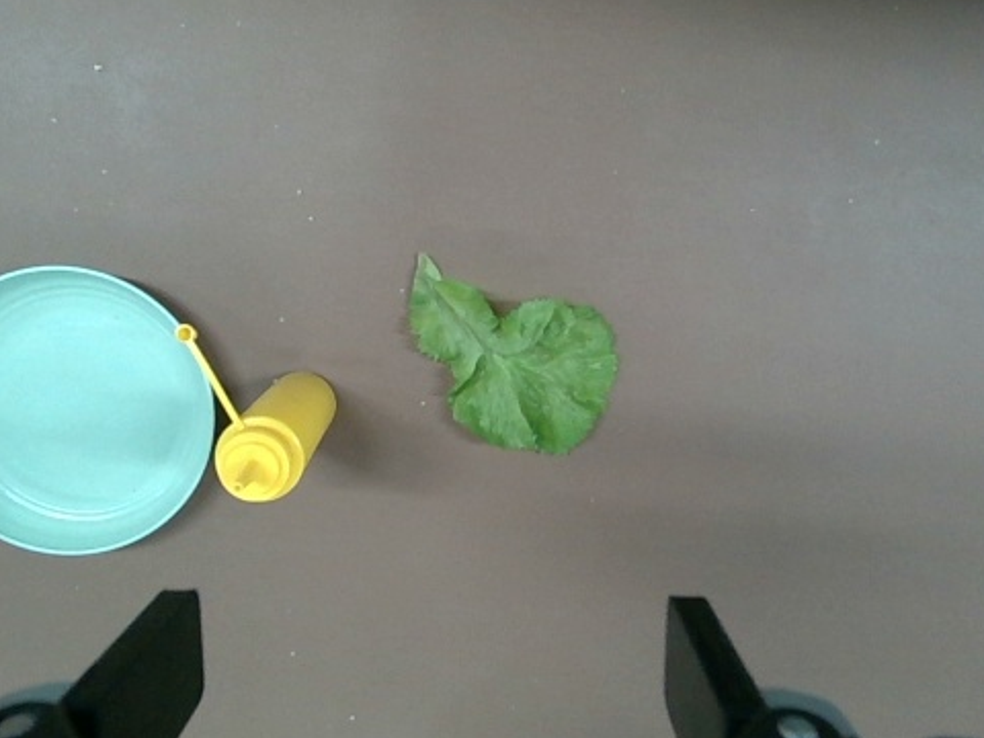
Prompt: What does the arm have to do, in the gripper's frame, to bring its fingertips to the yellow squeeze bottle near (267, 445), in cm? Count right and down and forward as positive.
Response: [-10.4, 3.1, 24.7]

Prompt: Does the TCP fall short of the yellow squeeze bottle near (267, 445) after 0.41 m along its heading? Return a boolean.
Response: False

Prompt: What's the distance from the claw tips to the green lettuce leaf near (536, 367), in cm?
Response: 40.3

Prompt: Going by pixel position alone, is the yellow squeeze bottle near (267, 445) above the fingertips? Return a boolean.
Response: True

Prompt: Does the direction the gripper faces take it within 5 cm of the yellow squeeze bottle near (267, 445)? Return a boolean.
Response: False

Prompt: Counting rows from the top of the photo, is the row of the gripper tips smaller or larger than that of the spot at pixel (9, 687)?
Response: Smaller

